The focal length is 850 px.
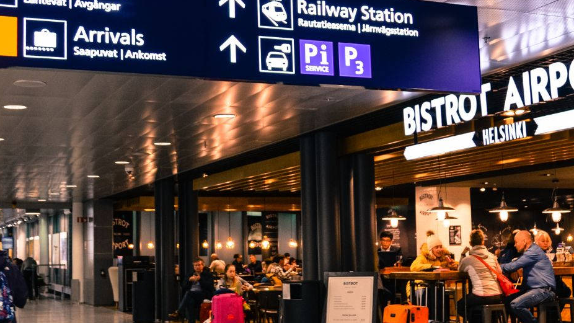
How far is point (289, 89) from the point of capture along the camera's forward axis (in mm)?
8039

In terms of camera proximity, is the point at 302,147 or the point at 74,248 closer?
the point at 302,147

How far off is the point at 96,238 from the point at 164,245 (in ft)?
19.3

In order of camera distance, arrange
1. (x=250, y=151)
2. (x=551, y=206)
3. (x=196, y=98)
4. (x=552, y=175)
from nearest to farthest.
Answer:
1. (x=196, y=98)
2. (x=250, y=151)
3. (x=552, y=175)
4. (x=551, y=206)

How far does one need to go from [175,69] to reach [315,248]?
6.15 meters

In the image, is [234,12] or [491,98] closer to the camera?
[234,12]

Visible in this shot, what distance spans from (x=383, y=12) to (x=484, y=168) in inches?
436

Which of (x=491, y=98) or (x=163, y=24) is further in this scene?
(x=491, y=98)

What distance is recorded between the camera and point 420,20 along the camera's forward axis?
511cm

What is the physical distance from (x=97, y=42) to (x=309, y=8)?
1.21 meters

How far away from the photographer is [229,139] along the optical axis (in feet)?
38.3

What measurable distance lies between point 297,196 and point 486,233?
5477mm

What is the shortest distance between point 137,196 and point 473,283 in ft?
43.9

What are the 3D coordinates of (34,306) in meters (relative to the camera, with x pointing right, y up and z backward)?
(-6.62, -3.81, -22.16)

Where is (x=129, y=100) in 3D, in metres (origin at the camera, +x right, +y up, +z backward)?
(-1.60, 0.61, -8.61)

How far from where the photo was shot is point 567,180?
1846 cm

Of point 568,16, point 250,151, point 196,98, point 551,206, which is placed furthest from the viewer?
point 551,206

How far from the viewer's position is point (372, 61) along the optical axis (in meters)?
4.89

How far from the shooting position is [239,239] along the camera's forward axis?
2962 cm

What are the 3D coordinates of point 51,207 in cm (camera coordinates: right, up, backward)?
(-657, -129, -2369)

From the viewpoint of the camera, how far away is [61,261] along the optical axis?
27567 millimetres

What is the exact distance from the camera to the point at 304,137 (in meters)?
10.8

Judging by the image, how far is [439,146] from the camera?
851 centimetres
